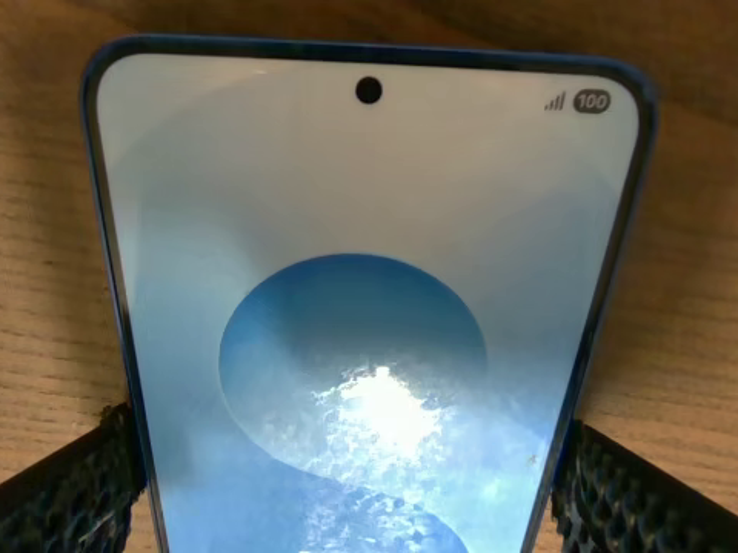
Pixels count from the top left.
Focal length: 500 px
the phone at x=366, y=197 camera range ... 0.069 meters
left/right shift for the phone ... Right by 0.003 meters
